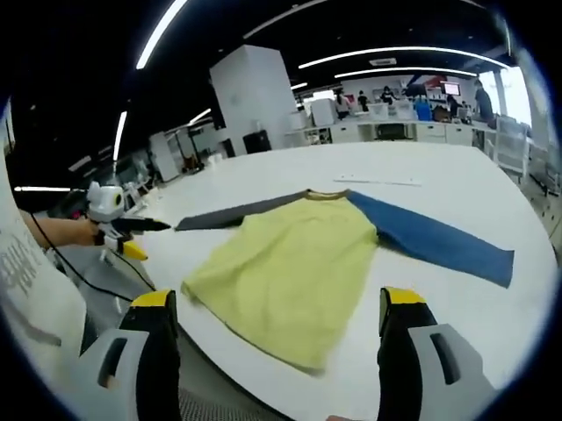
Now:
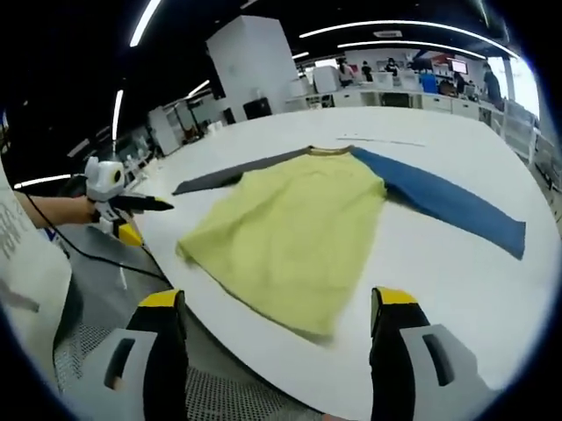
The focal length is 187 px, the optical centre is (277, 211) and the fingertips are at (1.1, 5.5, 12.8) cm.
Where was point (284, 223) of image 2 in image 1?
[283, 270]
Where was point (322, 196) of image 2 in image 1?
[319, 244]
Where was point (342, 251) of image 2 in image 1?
[336, 297]
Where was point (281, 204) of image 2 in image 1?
[280, 251]
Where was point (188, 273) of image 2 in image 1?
[193, 311]
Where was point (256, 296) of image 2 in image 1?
[257, 334]
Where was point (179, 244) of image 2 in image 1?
[185, 284]
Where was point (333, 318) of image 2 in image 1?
[326, 354]
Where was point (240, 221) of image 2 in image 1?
[241, 267]
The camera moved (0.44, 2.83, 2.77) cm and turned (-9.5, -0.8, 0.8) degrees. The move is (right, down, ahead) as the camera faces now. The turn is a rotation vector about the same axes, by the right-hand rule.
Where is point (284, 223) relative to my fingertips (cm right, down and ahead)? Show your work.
Same point in image 1: (283, 270)
Lens distortion: too large to triangulate
Depth by eye ~ 28.4 cm
Right of the camera = (x - centre x) * depth / focal length = (284 - 277) * 28.4 / 187 = 1.1 cm
Down from the camera = (y - centre y) * depth / focal length = (223 - 211) * 28.4 / 187 = 1.8 cm
From the fingertips = (right, down, depth) - fingertips = (1.1, 1.8, 28.4) - (1.1, 5.5, 12.8) = (0.0, -3.7, 15.6) cm
Is that point where the fingertips would close? no
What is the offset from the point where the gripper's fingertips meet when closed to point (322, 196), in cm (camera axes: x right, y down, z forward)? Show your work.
Same point in image 1: (319, 244)
Lens distortion: too large to triangulate
Depth by eye ~ 30.3 cm
Right of the camera ~ 7.5 cm
Down from the camera ~ -2.4 cm
From the fingertips = (right, down, depth) - fingertips = (7.5, -2.4, 30.3) - (1.1, 5.5, 12.8) = (6.4, -7.9, 17.5) cm
Is that point where the fingertips would close? no
